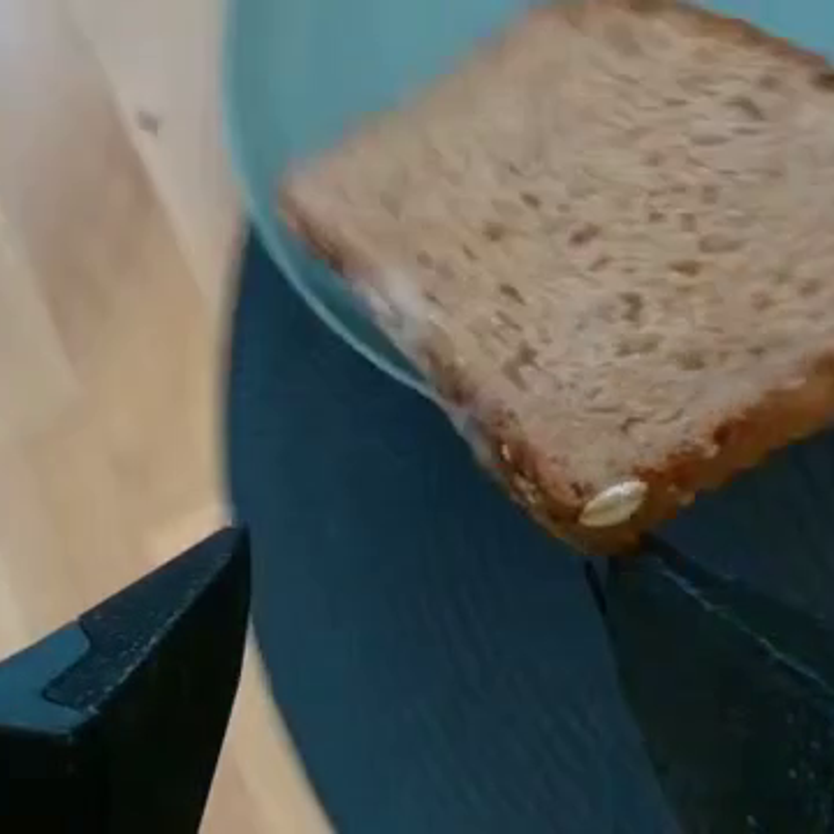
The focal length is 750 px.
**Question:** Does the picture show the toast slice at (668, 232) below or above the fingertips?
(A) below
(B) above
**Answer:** B

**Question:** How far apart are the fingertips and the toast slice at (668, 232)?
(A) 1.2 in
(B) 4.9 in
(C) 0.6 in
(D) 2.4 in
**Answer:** D

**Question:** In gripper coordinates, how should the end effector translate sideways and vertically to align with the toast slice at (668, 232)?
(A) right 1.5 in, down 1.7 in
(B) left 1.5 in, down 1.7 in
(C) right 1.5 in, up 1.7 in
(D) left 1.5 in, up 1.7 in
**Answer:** C

